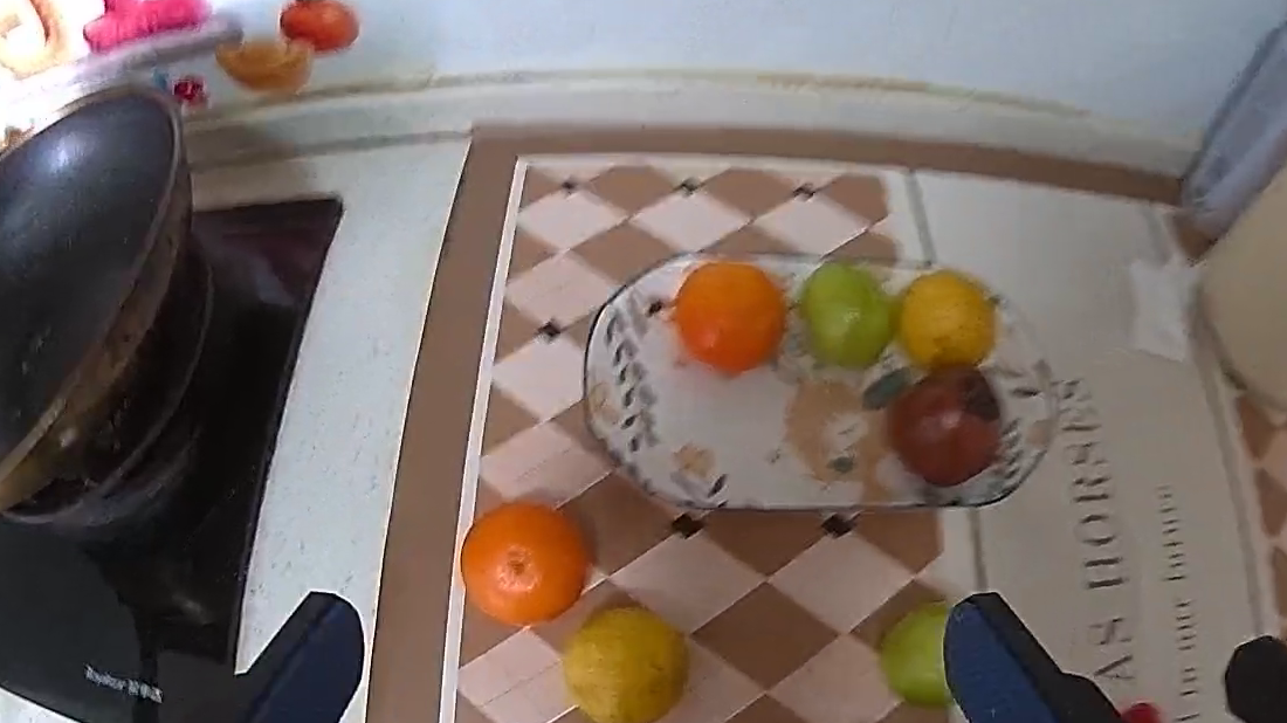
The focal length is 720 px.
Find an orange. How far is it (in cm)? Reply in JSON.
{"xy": [524, 552], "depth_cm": 32.9}
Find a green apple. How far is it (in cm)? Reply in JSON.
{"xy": [850, 315], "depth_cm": 38.1}
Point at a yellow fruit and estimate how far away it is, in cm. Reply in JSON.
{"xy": [621, 663], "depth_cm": 30.5}
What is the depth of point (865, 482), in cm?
37.8
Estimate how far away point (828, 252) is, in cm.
46.6
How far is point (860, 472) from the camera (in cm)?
38.4
